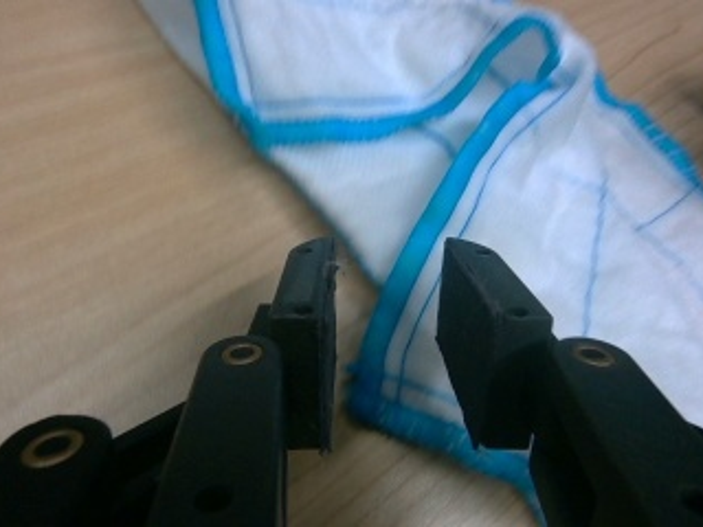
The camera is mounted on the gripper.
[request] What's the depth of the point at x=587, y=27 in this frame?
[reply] 21.3 cm
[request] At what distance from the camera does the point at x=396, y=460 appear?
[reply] 11.0 cm
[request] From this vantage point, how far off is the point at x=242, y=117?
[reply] 13.1 cm
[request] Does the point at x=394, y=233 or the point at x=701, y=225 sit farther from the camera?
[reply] the point at x=701, y=225
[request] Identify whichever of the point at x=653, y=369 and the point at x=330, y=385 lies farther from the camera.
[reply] the point at x=653, y=369
